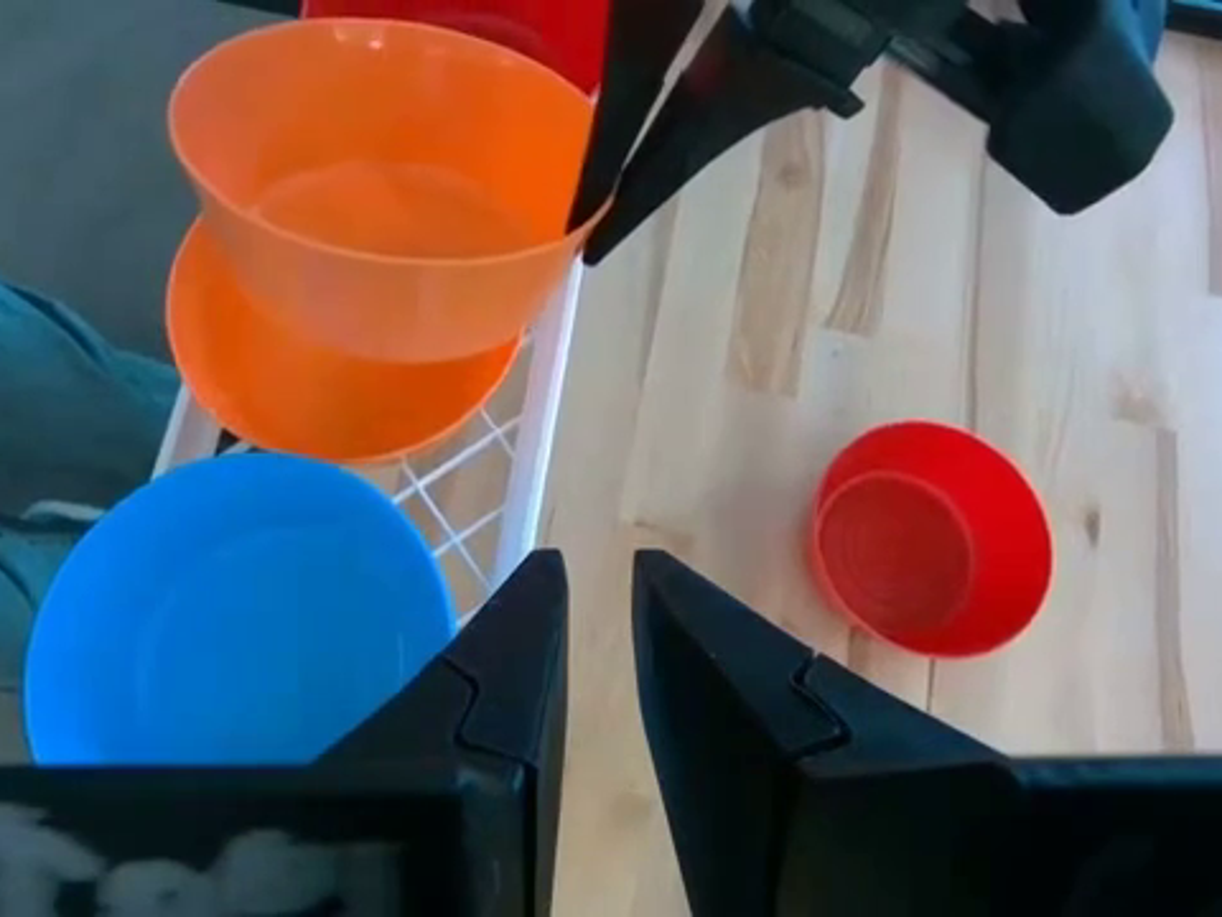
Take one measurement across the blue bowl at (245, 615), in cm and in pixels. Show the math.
Real size ≈ 11.5 cm
Edge pixels: (42, 608), (451, 608)
Size in the image = 451 − 42 = 409 px
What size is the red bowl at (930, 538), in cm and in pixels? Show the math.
Real size ≈ 11.3 cm
Edge pixels: (883, 638), (981, 442)
Size in the image = √((981 − 883)² + (638 − 442)²) = 219 px
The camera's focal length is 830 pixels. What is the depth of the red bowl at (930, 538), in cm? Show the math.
Depth = focal length × real size ÷ size in the image = 830 × 11.3 ÷ 219 = 42.8 cm
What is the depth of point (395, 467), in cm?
45.7
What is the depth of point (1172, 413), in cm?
47.9
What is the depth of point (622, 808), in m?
0.406
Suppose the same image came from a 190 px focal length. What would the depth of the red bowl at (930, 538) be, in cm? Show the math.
Depth = focal length × real size ÷ size in the image = 190 × 11.3 ÷ 219 = 9.8 cm
